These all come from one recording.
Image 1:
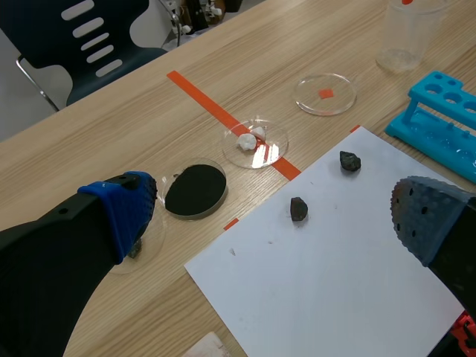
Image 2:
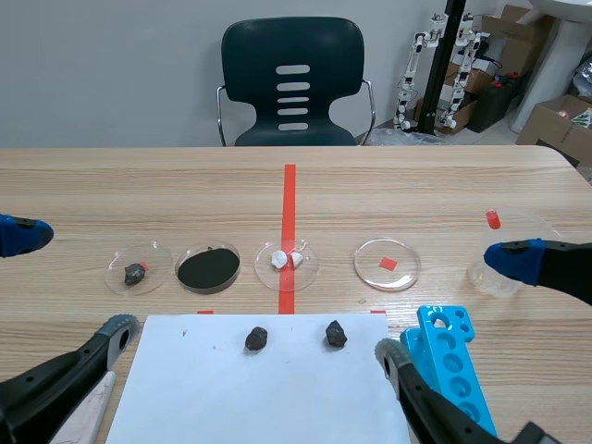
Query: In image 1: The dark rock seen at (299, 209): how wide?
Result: 2.1 centimeters
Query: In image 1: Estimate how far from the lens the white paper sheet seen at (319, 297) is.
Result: 28.5 centimeters
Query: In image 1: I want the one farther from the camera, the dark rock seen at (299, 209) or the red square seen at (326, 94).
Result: the red square
